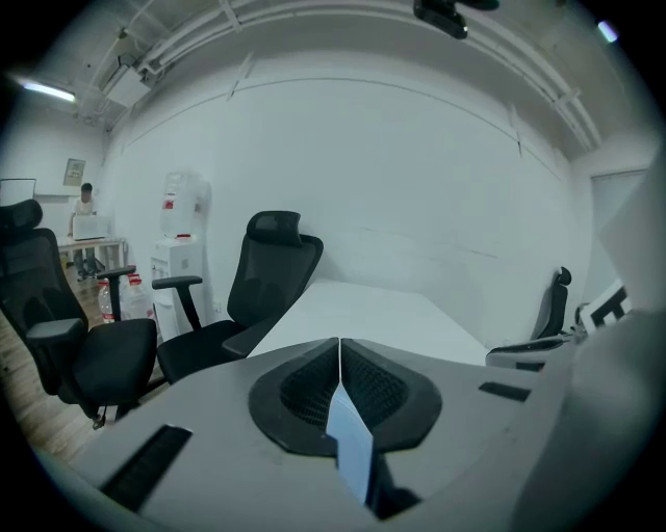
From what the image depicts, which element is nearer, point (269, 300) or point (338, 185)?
point (269, 300)

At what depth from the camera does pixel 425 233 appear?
0.84 m

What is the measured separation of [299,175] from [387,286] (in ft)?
2.74

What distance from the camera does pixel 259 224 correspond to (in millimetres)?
774

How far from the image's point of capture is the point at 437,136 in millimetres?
739

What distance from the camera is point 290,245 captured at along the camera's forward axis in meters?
0.76

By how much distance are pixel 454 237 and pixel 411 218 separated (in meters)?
0.30

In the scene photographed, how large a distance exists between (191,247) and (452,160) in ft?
5.89

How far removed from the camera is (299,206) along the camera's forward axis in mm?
868

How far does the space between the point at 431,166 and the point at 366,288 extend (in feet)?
2.72

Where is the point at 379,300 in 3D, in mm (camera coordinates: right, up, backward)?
(180, -154, -641)

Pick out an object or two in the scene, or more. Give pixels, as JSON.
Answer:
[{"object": "plate", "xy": [350, 452]}]

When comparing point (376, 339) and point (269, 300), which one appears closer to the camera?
point (376, 339)

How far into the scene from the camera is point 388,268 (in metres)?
0.88

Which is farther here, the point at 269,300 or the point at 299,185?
the point at 299,185

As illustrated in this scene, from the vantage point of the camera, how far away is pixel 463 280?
0.85 metres

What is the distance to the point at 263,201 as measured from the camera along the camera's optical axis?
34.47 inches

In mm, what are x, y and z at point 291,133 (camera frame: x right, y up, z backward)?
(-280, 823, -799)
